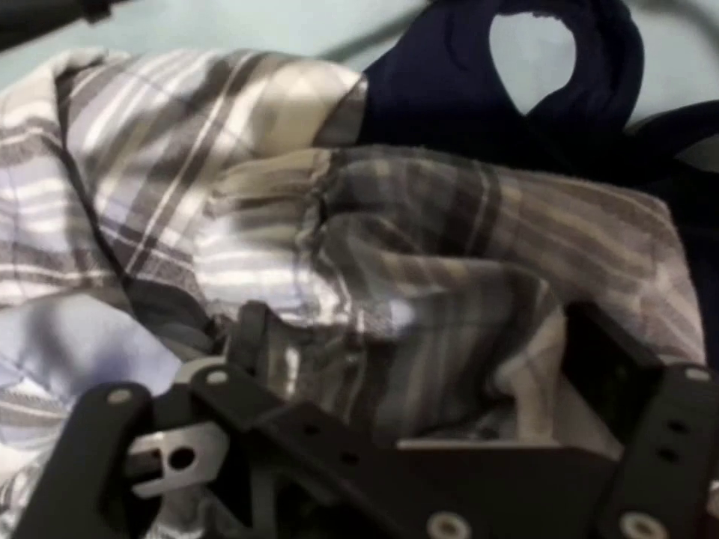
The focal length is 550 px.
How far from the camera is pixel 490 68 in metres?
0.235

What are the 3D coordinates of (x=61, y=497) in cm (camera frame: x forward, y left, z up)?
(7.9, 4.5, -3.4)

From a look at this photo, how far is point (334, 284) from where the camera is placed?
153 mm

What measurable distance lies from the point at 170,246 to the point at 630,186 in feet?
0.613

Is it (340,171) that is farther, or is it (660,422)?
(340,171)

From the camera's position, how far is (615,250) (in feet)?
0.534

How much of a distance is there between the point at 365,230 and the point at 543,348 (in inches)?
2.27

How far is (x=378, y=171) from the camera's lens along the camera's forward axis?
0.168 metres

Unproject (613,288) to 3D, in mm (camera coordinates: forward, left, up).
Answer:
(160, -71, -5)

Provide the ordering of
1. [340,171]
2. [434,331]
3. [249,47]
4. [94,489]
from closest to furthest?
1. [94,489]
2. [434,331]
3. [340,171]
4. [249,47]

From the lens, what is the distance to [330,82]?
19.4 centimetres

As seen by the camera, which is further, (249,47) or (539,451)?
(249,47)

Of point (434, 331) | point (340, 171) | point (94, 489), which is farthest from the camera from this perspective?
point (340, 171)

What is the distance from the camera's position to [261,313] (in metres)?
0.145

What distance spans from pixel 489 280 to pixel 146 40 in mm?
167

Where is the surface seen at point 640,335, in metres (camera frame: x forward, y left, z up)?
(0.157, -0.076, -0.018)

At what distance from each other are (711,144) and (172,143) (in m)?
0.219

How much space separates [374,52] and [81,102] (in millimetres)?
117

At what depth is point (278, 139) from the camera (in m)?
0.190

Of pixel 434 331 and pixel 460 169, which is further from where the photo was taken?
pixel 460 169

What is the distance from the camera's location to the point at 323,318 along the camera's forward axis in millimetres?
153

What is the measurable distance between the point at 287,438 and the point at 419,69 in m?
0.184

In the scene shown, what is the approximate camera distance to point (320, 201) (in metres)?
0.167
